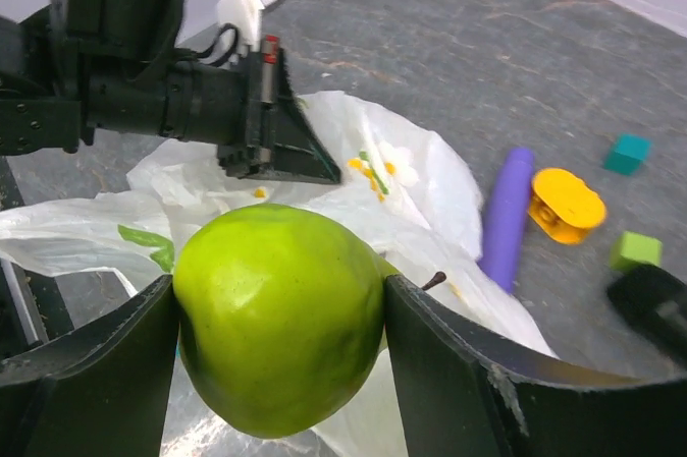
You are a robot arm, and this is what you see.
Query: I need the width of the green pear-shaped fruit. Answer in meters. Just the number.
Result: 0.06
